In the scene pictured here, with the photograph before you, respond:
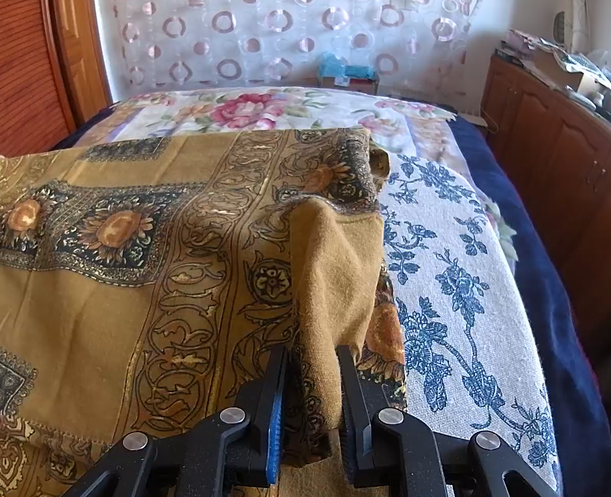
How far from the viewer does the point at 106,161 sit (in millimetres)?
237

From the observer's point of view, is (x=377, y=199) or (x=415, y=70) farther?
(x=415, y=70)

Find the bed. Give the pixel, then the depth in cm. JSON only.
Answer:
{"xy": [545, 293], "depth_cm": 45.7}

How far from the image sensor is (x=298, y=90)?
1123 millimetres

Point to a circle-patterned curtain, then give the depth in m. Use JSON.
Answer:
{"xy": [296, 9], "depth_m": 1.385}

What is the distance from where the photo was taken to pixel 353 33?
4.789 ft

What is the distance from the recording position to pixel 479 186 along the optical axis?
70.3cm

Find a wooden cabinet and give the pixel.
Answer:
(591,179)

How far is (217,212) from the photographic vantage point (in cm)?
17.1

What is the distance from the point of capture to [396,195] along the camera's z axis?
20.6 centimetres

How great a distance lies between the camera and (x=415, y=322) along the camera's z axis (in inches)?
5.40

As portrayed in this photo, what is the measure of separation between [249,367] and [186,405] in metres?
0.029

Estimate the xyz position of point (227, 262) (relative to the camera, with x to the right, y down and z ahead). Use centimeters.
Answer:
(-3.7, 0.7, 15.0)

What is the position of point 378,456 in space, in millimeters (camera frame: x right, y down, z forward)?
(17, 49, 62)

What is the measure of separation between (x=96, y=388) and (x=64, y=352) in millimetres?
32

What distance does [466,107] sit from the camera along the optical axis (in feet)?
5.336

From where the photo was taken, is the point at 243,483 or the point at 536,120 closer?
the point at 243,483

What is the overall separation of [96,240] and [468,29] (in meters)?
1.948

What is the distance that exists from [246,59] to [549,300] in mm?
1837

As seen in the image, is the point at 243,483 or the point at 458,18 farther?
the point at 458,18
